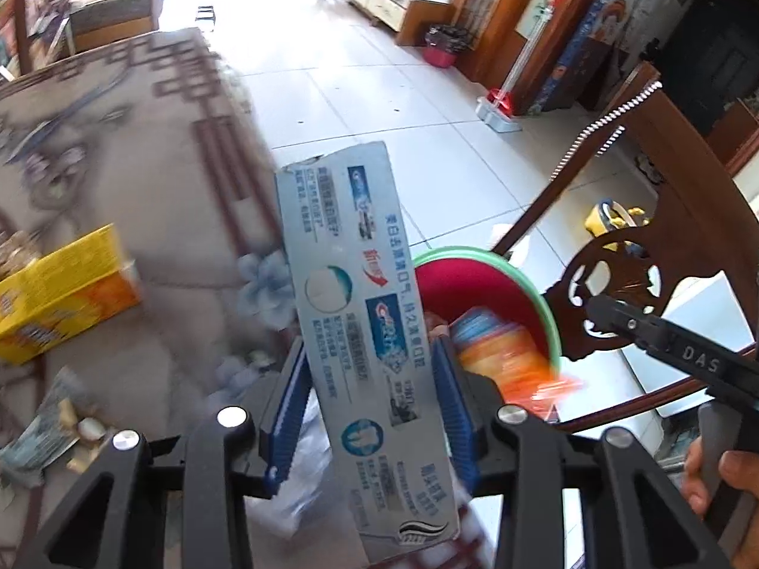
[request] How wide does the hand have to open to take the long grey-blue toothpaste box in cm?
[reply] 3.6 centimeters
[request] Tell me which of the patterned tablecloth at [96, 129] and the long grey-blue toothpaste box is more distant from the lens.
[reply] the patterned tablecloth
